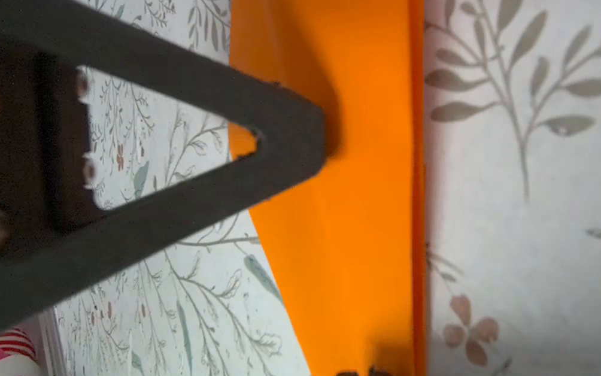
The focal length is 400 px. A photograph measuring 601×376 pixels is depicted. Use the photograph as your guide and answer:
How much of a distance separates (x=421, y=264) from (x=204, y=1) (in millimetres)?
154

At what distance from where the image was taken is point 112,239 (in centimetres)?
8.5

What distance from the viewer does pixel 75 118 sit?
104mm

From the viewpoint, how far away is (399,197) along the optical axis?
0.296 ft

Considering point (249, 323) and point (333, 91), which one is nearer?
point (333, 91)

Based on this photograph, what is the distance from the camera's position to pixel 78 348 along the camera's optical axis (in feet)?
1.345

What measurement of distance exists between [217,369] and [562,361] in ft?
0.464

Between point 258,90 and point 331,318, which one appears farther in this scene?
point 331,318

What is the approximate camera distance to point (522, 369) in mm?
70

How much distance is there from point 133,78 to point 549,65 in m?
0.077

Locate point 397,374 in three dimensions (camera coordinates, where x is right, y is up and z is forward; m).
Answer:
(0.023, -0.040, 0.091)

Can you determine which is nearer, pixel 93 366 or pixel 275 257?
pixel 275 257

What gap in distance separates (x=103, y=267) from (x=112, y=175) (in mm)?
254

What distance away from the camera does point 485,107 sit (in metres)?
0.075

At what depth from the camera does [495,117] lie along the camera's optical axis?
0.074 meters

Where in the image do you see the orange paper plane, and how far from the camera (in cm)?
(354, 97), 9.8 cm

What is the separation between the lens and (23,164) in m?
0.086

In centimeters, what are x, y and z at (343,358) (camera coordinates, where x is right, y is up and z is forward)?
(1.2, -4.2, 10.9)
